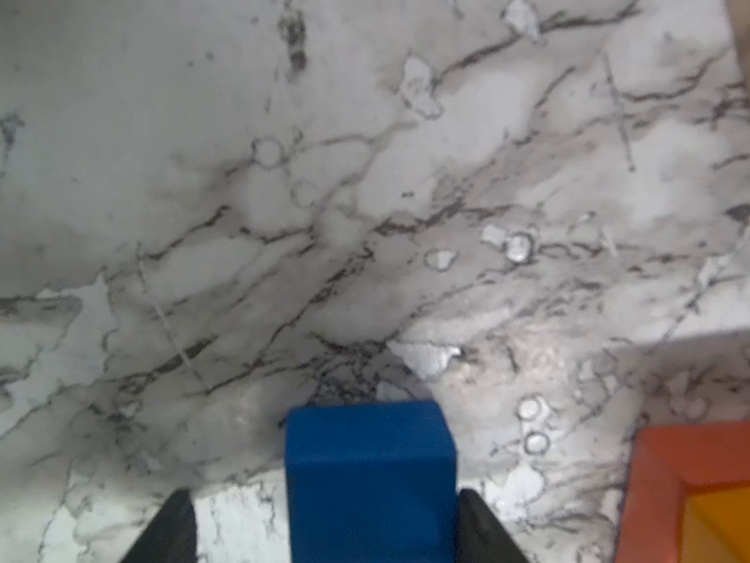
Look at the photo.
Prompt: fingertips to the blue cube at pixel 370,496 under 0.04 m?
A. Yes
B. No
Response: A

